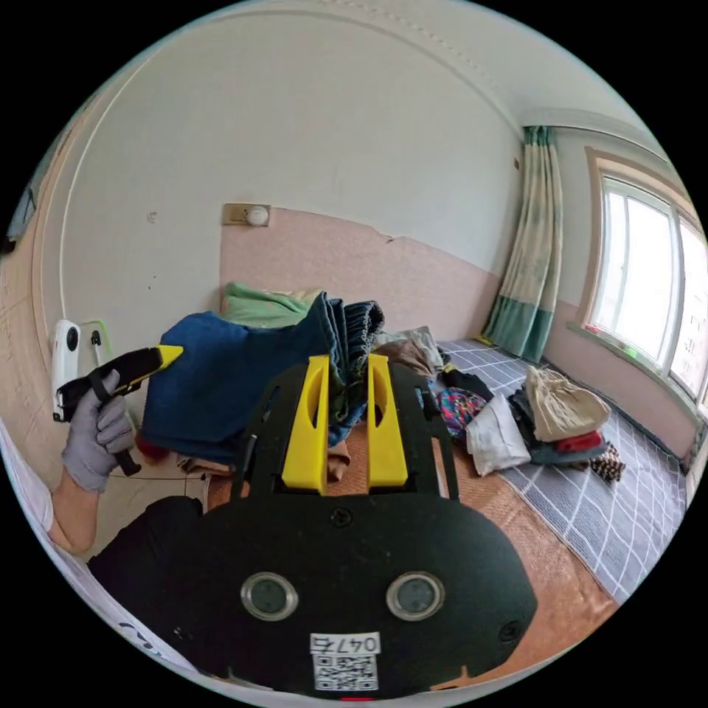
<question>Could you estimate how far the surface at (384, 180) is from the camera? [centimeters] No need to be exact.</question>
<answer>111 centimeters</answer>
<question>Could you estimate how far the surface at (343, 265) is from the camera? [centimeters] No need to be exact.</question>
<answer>130 centimeters</answer>
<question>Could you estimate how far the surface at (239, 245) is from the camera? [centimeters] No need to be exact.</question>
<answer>98 centimeters</answer>
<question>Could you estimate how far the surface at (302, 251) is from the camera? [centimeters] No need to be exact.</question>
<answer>116 centimeters</answer>
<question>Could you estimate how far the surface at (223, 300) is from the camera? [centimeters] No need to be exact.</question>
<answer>108 centimeters</answer>
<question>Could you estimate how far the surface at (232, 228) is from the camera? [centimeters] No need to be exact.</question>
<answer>92 centimeters</answer>
